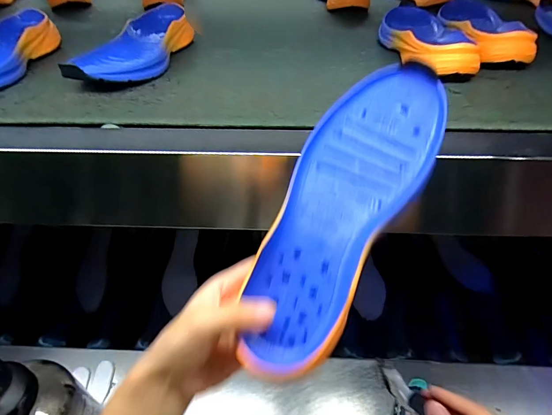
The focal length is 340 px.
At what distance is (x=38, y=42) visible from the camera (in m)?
0.492

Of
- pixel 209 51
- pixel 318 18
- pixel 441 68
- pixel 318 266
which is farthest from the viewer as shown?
pixel 318 18

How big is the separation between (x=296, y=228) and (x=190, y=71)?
0.980ft

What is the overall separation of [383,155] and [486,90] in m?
0.229

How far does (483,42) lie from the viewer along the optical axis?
43.3cm

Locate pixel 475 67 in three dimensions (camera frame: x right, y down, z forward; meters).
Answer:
(0.234, -0.163, 0.403)

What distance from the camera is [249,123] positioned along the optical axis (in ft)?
1.141

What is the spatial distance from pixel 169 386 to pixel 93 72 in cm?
33.4

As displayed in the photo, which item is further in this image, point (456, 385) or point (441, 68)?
point (456, 385)

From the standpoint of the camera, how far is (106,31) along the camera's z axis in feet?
2.102

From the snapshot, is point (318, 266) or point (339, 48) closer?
point (318, 266)

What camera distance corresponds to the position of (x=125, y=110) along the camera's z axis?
37.1 cm

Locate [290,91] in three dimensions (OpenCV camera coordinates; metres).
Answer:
(0.017, -0.136, 0.404)

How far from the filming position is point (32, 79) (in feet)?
1.455

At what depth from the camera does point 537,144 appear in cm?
30.3

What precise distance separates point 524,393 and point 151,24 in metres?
0.817

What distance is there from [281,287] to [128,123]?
9.26 inches

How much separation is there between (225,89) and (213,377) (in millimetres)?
311

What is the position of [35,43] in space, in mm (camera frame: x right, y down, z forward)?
(-340, -233, 487)

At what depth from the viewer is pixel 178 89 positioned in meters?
0.413

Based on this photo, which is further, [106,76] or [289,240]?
[106,76]

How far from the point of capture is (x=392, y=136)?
26.8 cm

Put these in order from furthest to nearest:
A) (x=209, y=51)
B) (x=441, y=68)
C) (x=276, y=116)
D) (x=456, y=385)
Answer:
1. (x=456, y=385)
2. (x=209, y=51)
3. (x=441, y=68)
4. (x=276, y=116)
